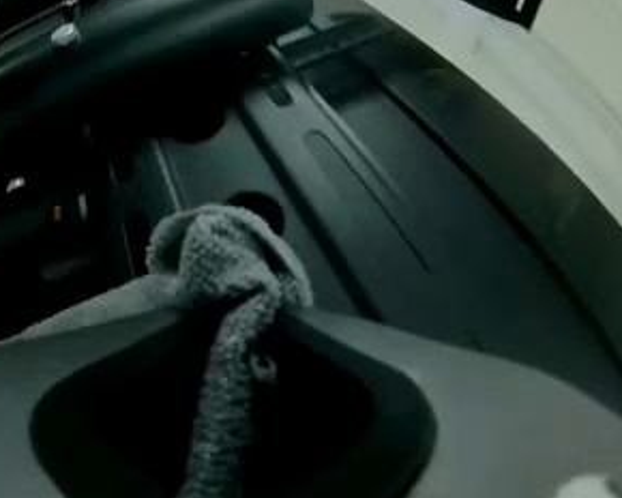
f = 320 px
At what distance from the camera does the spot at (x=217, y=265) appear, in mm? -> 98
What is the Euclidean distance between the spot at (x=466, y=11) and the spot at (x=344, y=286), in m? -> 1.712
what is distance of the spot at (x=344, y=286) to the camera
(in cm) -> 12.9
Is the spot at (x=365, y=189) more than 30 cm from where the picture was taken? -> No
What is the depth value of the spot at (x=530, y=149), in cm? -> 28.0
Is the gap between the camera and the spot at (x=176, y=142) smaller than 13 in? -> Yes
